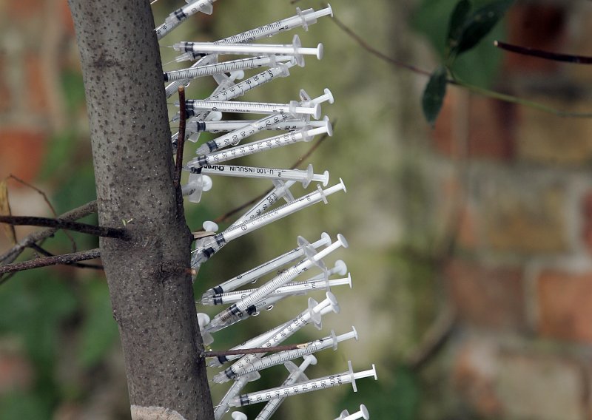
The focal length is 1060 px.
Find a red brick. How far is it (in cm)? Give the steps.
Location: (477, 126)
Opposite edges: (436, 121), (513, 134)
Size in the image = sqrt((513 - 436)^2 + (134 - 121)^2) = 78 px
Physical size: about 9.0 cm
Distance from the camera = focal length * physical size / size in the image = 1060 * 9.0 / 78 = 122.3 cm
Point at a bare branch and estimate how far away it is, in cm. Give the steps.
Location: (254, 350)
Opposite edges: (201, 355), (309, 344)
Size in the image = sqrt((309 - 201)^2 + (355 - 344)^2) = 109 px
Physical size: about 6.8 cm
Distance from the camera = focal length * physical size / size in the image = 1060 * 6.8 / 109 = 66.1 cm
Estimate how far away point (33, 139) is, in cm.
161.1
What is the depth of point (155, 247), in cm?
65.4
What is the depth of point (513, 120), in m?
1.209
